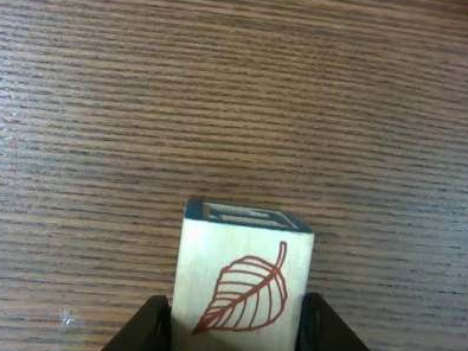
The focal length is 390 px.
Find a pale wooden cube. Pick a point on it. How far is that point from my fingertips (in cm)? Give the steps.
Where the fingertips would meet: pixel (233, 316), depth ≈ 9.5 cm
Pale wooden cube: pixel (244, 255), depth ≈ 8.6 cm
Ahead = object depth - fingertip depth = 8.6 - 9.5 = -0.9 cm
Right of the fingertips ≈ 0.3 cm
Down from the fingertips ≈ -1.7 cm
Straight-line distance = √(ahead² + right² + down²) = √((-0.9)² + 0.3² + (-1.7)²) = 1.9 cm
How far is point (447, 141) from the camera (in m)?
0.12
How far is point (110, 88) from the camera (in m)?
0.11
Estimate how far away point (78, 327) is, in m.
0.11
